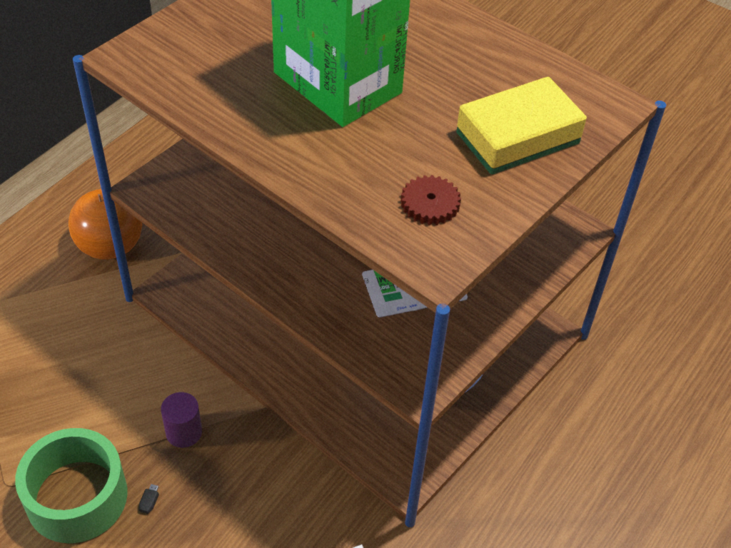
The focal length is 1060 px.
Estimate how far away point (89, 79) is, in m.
2.454
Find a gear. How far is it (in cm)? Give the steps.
Position in the image: (430, 200)
Edge pixels: (401, 194), (460, 205)
Size in the image = sqrt((460 - 401)**2 + (205 - 194)**2) = 60 px
Real size ~ 4.6 cm
Distance = focal length * real size / size in the image = 1060 * 4.6 / 60 = 81.3 cm
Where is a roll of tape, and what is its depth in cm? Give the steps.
Position in the image: (57, 457)
Edge pixels: (51, 433), (93, 537)
Size in the image = sqrt((93 - 51)**2 + (537 - 433)**2) = 112 px
Real size ~ 10.5 cm
Distance = focal length * real size / size in the image = 1060 * 10.5 / 112 = 99.4 cm
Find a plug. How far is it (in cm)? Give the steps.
Position in the image: (148, 499)
Edge pixels: (143, 512), (155, 485)
Size in the image = sqrt((155 - 143)**2 + (512 - 485)**2) = 30 px
Real size ~ 2.8 cm
Distance = focal length * real size / size in the image = 1060 * 2.8 / 30 = 98.9 cm
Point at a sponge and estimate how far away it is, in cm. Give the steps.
Position in the image: (520, 125)
Edge pixels: (465, 143), (574, 104)
Size in the image = sqrt((574 - 465)**2 + (143 - 104)**2) = 116 px
Real size ~ 9.2 cm
Distance = focal length * real size / size in the image = 1060 * 9.2 / 116 = 84.1 cm
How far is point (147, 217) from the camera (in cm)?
101.3
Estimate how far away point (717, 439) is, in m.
1.083
